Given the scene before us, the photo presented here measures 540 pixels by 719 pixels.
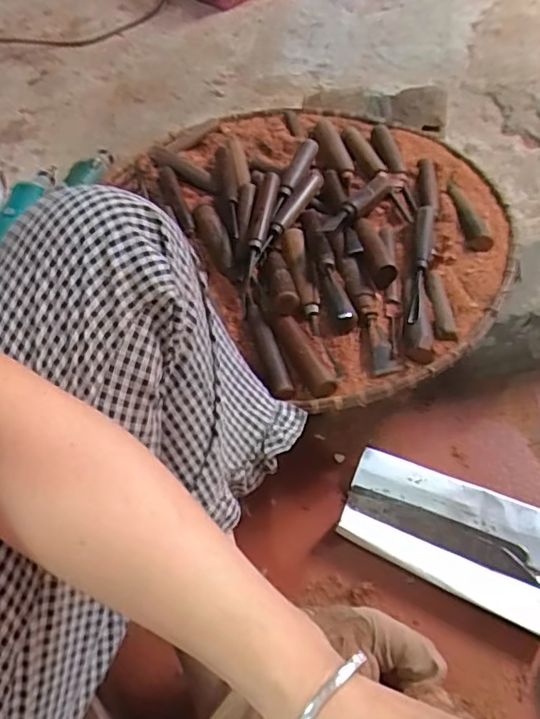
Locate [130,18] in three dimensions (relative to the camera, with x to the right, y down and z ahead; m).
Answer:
(-0.304, -0.742, 1.227)

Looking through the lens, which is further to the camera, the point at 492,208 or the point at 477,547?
the point at 492,208

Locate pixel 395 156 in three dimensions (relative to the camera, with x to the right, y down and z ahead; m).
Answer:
(0.175, -0.283, 0.788)

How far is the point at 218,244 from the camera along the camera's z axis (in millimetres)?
658

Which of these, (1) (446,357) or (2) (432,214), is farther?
(2) (432,214)

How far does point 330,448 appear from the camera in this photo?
2.063 ft

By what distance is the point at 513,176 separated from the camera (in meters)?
0.85

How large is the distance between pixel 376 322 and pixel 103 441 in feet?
1.19

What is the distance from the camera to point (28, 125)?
3.092 ft

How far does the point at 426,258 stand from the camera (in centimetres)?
60.8

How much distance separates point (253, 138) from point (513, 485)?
1.903 feet

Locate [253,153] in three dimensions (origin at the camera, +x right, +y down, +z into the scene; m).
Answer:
(-0.024, -0.291, 0.797)

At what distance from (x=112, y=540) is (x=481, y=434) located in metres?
0.49

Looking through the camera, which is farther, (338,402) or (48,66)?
(48,66)

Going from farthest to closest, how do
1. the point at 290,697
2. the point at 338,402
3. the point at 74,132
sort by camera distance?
the point at 74,132 → the point at 338,402 → the point at 290,697

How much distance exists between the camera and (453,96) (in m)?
1.01

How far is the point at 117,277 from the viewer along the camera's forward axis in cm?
34.2

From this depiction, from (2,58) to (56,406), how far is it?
1065mm

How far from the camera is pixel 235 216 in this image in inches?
26.27

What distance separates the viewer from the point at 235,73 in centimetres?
107.0

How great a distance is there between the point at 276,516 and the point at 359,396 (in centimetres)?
15.9

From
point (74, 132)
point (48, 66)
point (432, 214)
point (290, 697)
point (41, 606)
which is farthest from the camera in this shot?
point (48, 66)

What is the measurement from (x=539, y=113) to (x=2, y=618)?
1028 mm
